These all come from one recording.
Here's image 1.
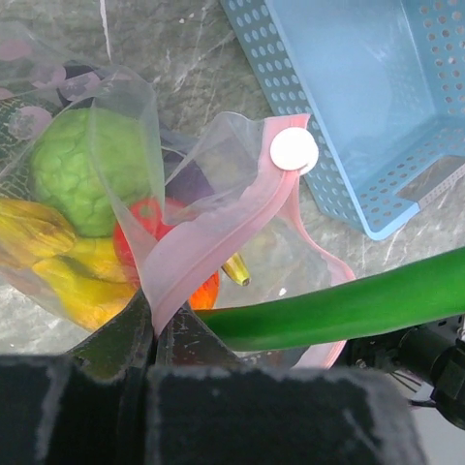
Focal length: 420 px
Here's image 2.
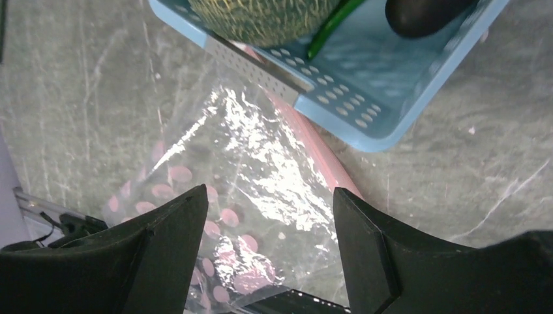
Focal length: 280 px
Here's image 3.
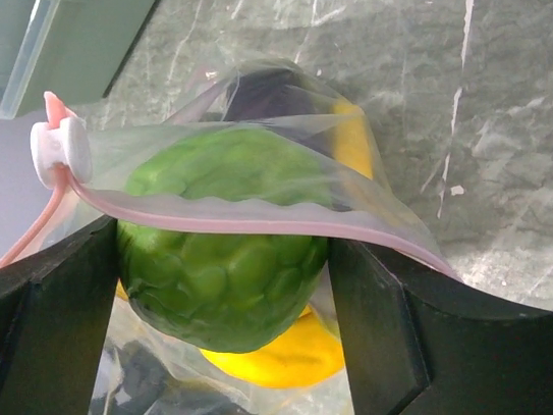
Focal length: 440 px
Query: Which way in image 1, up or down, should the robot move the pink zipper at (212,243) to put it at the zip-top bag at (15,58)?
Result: up
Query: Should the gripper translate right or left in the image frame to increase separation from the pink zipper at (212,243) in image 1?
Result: left
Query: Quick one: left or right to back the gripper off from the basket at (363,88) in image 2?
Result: left
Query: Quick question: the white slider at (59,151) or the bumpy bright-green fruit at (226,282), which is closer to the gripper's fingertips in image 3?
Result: bumpy bright-green fruit
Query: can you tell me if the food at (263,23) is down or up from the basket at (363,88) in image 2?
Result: up
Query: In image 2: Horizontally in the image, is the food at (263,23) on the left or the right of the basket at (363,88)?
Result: left
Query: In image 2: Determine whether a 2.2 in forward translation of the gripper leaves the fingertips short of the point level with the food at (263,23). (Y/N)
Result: Y
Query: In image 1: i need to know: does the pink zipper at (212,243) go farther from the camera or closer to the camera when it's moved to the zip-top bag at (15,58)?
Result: farther
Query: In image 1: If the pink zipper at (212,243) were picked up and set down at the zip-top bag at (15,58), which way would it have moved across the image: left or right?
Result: left
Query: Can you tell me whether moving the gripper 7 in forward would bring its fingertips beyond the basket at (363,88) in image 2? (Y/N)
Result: Y
